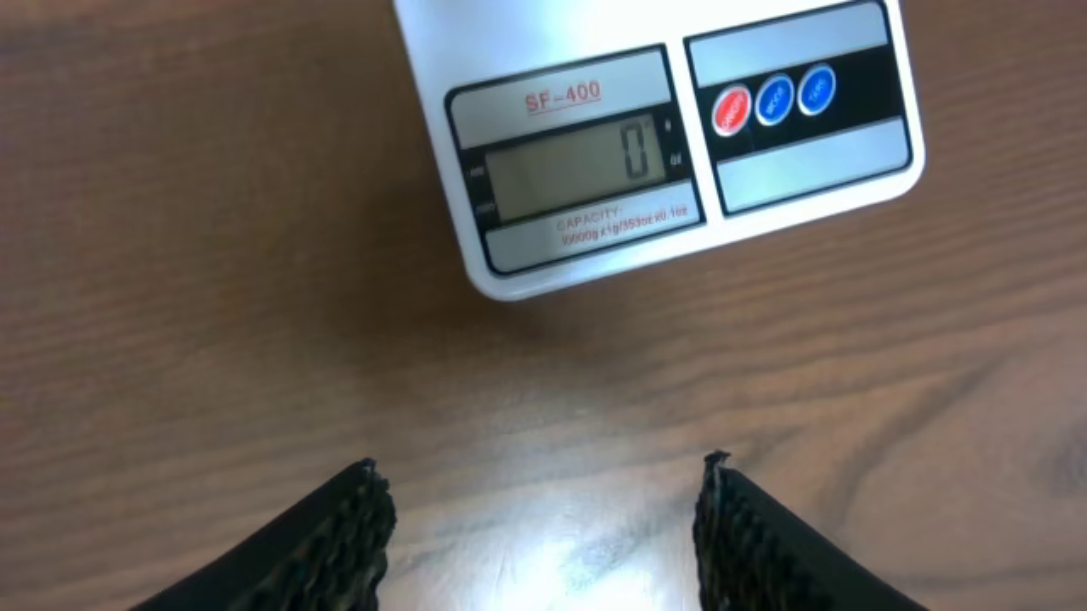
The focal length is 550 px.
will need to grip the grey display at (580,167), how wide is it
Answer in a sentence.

The true width of the grey display at (580,167) is 0.8 inches.

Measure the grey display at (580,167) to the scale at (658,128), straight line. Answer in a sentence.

From the grey display at (580,167) to the scale at (658,128) it is 1.0 inches.

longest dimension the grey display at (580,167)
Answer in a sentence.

The longest side of the grey display at (580,167) is approximately 2.0 inches.

